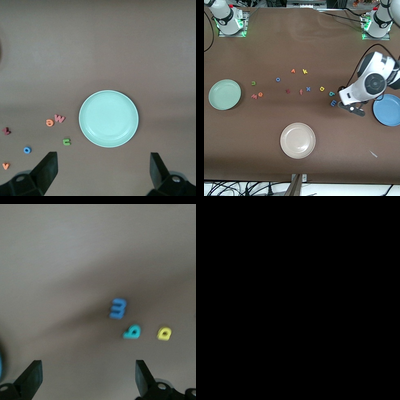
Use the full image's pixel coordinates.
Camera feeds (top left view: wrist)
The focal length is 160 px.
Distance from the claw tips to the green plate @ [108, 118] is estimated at 38.6 cm.
